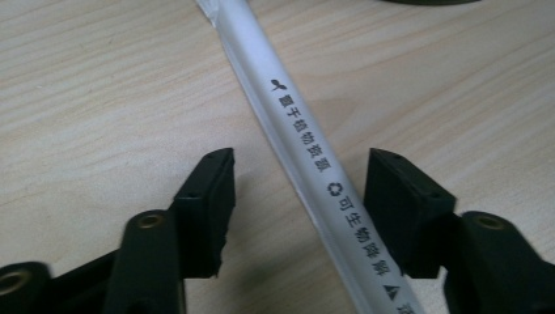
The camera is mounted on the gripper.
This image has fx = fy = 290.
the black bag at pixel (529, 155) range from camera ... No black bag visible.
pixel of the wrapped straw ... (308, 151)
